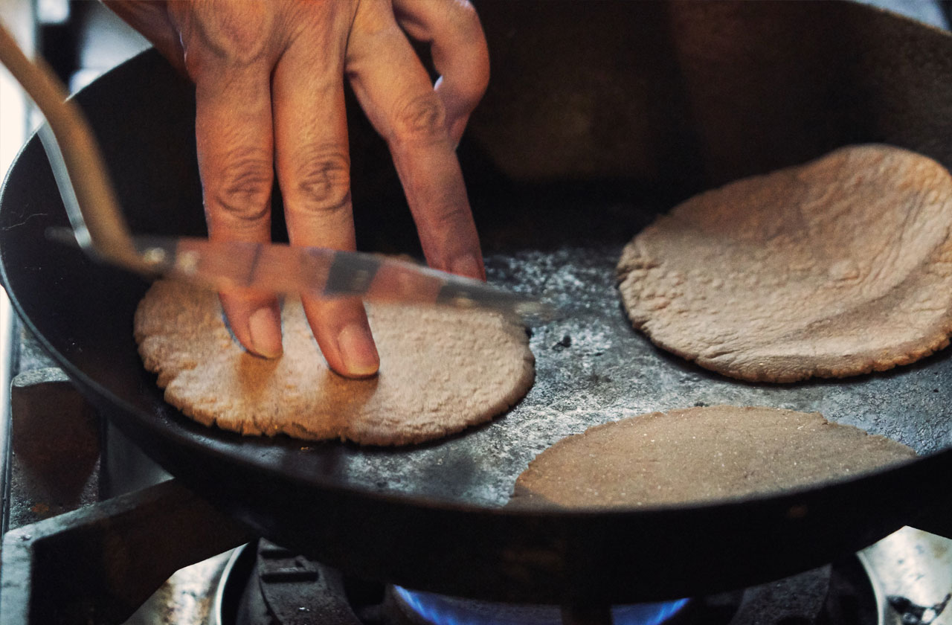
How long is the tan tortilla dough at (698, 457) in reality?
It's 3.9 inches long.
